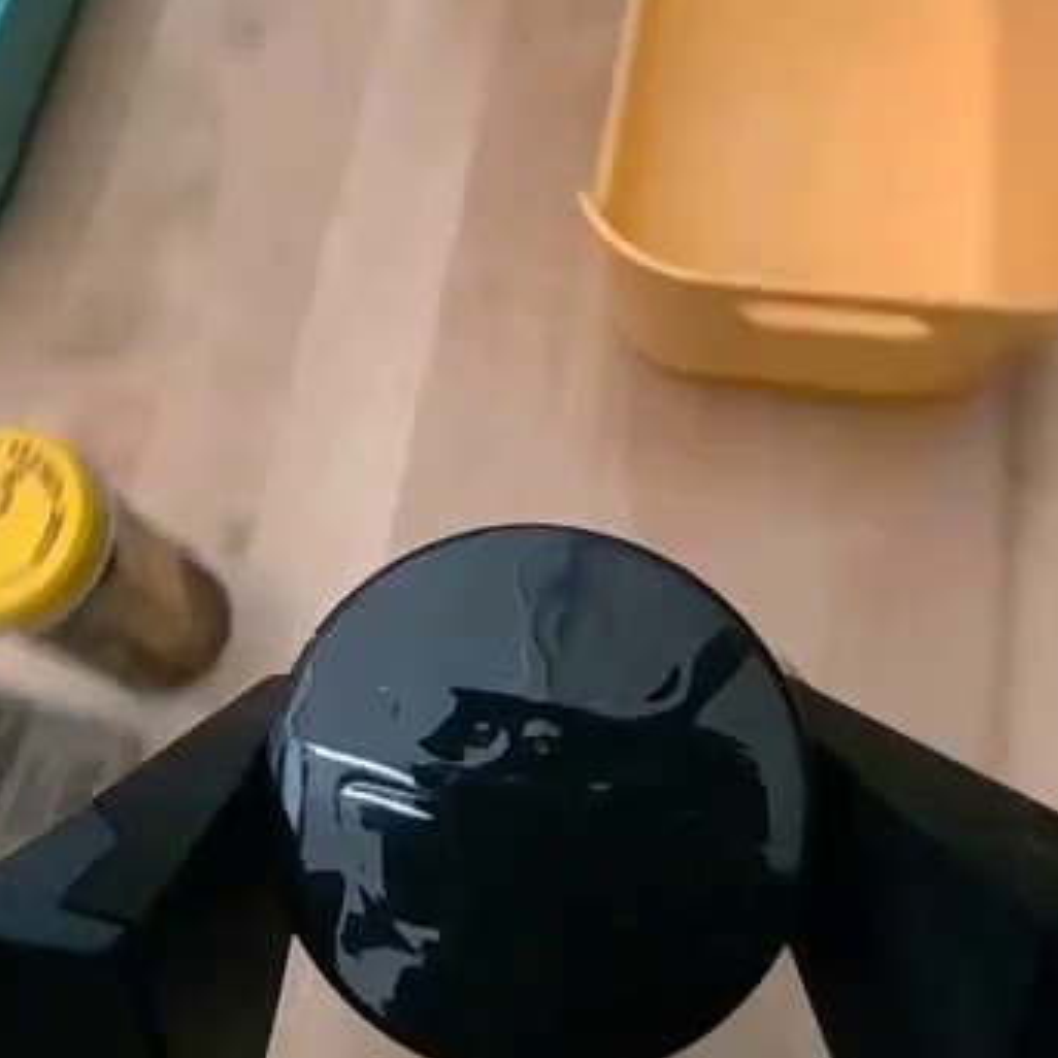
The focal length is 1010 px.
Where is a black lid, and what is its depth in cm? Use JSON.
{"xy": [542, 805], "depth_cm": 7.8}
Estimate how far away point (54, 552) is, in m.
0.227
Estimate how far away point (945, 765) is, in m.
0.081
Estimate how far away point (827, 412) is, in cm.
32.5
